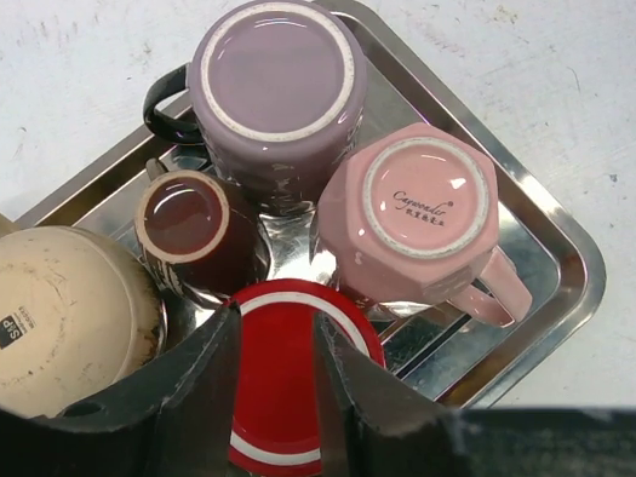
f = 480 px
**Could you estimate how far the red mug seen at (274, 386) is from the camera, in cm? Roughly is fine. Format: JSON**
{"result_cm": 19}

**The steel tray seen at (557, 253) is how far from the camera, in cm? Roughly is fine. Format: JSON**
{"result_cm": 29}

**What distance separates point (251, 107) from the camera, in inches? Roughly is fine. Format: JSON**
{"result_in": 8}

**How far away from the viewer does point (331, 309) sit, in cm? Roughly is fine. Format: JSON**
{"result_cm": 20}

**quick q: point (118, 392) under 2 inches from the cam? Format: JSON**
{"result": false}

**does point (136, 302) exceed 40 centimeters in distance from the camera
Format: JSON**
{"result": false}

